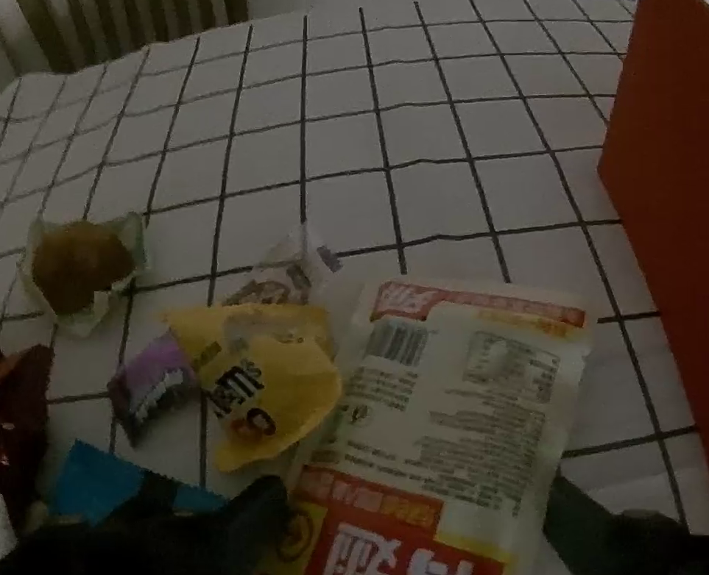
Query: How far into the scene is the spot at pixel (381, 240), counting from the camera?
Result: 22.0 cm from the camera.
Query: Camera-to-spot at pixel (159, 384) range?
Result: About 18.3 cm from the camera.
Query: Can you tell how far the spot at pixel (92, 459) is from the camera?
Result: Depth: 15.8 cm.
